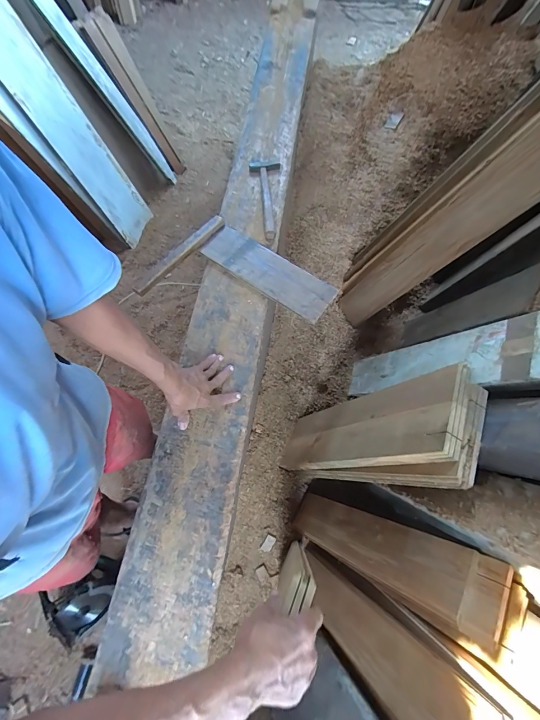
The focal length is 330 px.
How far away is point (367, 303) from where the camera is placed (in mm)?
1108

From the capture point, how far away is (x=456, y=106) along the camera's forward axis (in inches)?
41.77

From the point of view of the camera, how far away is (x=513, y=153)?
63.7 centimetres

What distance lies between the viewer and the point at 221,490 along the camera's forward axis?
0.659m

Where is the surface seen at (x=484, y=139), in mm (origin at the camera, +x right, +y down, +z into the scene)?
(509, -525, 796)

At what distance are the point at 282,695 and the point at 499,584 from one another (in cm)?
36.2

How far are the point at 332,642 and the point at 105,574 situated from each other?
69.5 centimetres

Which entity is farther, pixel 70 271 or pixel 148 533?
pixel 148 533

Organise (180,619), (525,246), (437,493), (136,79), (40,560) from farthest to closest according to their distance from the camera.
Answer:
1. (136,79)
2. (525,246)
3. (437,493)
4. (180,619)
5. (40,560)

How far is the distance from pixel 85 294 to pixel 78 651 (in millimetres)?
1204

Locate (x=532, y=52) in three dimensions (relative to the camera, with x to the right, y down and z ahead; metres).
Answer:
(0.799, -0.937, 1.019)

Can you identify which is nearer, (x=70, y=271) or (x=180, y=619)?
(x=70, y=271)

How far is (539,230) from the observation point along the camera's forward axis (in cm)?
79.8

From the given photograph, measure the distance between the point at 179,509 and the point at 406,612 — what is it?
0.478 m

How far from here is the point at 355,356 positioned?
3.890ft

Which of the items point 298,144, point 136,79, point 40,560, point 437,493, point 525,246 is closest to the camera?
point 40,560

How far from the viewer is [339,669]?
723mm

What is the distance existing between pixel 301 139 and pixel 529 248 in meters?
0.919

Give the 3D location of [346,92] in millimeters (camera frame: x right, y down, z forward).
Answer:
(296, -1036, 1298)

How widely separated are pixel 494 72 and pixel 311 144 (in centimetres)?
59.2

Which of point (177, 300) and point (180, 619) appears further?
point (177, 300)

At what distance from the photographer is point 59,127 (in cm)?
131.4

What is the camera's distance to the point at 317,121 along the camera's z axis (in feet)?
4.297
